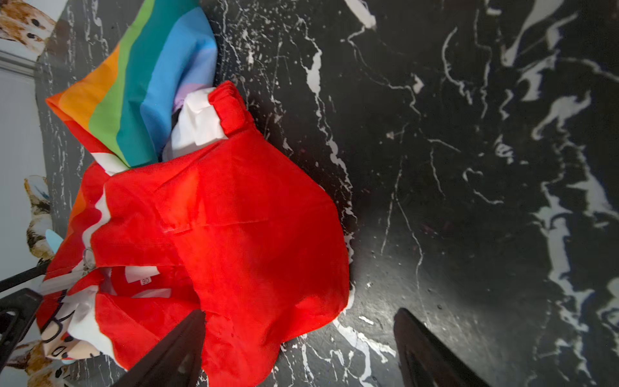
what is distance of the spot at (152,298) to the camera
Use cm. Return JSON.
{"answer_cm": 19.4}

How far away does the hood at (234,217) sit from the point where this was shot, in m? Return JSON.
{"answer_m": 0.130}

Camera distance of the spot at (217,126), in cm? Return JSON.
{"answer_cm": 16.7}

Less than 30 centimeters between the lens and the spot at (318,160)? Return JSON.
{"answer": true}

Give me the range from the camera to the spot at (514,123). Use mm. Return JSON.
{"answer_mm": 110}

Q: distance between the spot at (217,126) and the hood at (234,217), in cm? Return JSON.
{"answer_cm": 7.6}

